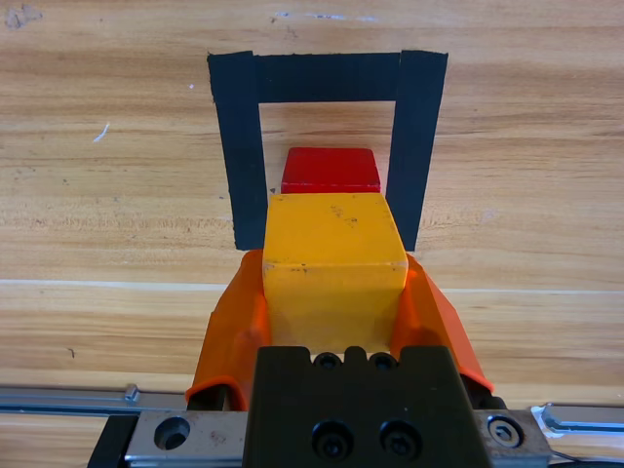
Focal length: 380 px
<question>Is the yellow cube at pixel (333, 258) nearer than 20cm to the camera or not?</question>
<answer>yep</answer>
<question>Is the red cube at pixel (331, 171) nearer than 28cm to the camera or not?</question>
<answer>yep</answer>
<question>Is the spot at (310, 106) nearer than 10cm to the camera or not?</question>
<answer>nope</answer>
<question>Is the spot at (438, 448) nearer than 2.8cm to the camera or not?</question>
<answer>nope</answer>
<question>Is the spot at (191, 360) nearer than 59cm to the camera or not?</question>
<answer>yep</answer>
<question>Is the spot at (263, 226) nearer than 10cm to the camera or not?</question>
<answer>nope</answer>
